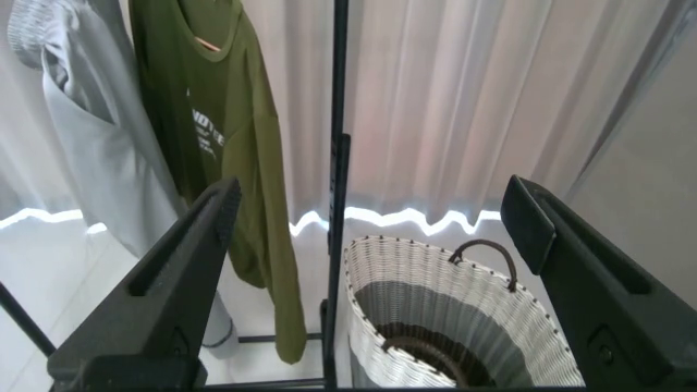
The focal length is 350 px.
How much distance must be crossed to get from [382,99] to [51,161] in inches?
52.75

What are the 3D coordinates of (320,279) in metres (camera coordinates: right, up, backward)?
(-0.102, -0.325, -1.328)

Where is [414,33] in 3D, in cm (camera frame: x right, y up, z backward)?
(22.2, 53.4, -117.5)

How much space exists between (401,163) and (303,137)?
0.43 meters

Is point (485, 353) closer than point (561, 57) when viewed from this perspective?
Yes

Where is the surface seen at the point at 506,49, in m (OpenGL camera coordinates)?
(0.553, 0.499, -1.219)

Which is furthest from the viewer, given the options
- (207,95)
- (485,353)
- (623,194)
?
(623,194)

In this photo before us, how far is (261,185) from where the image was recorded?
47.2cm

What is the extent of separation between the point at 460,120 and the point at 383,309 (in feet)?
2.58

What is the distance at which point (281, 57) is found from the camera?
3.965 ft

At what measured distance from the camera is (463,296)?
2.881ft

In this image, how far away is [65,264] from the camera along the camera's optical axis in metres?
1.30

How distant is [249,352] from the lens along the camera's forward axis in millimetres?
1070

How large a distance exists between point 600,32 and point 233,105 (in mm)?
1383

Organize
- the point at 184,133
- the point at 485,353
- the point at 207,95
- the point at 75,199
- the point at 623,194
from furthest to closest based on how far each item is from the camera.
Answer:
the point at 75,199 → the point at 623,194 → the point at 485,353 → the point at 184,133 → the point at 207,95

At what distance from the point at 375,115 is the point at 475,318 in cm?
80.5

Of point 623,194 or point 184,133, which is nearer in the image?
point 184,133

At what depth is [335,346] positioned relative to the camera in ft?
3.59

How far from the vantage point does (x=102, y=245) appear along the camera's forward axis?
54.52 inches

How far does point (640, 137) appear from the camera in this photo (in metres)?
1.11

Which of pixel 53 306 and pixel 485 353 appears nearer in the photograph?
pixel 485 353

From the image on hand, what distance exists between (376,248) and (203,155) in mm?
469

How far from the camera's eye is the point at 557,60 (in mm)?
1268
